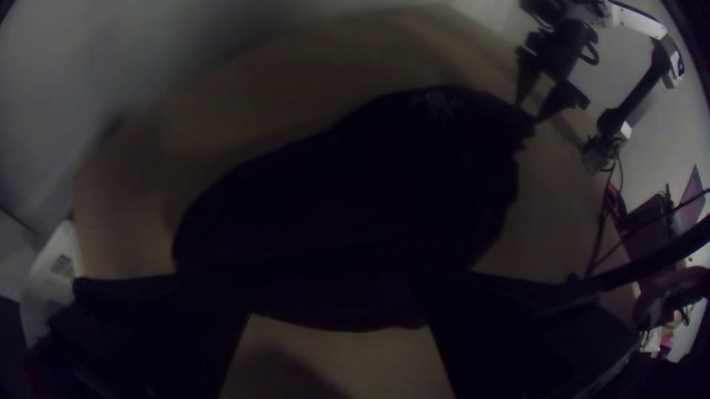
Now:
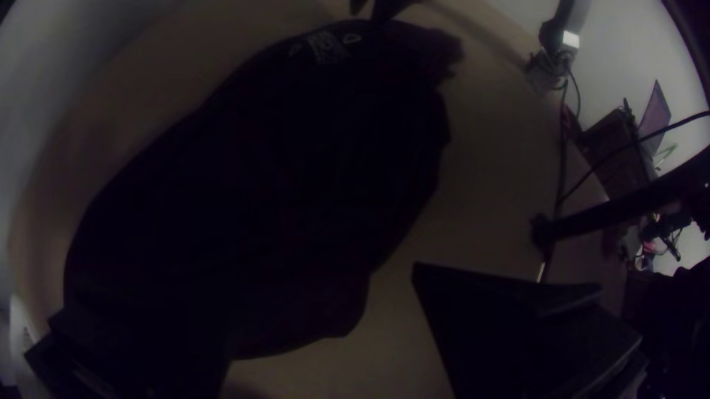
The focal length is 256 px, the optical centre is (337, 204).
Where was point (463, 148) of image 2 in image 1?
[524, 207]
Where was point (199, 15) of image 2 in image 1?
[325, 44]
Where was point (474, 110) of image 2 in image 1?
[537, 179]
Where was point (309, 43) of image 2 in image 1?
[426, 99]
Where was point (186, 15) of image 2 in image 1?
[312, 39]
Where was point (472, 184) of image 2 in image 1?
[526, 237]
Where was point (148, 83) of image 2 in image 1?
[278, 88]
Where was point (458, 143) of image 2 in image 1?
[521, 203]
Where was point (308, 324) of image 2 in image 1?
[391, 312]
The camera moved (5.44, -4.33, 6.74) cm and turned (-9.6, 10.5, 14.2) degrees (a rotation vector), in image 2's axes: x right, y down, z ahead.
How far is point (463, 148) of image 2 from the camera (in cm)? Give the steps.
Match in image 1: (524, 207)
Lens distortion: too large to triangulate
Depth by eye: about 28.0 cm
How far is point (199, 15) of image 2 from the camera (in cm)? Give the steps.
Match in image 1: (325, 44)
Lens distortion: too large to triangulate
Depth by eye: about 31.8 cm
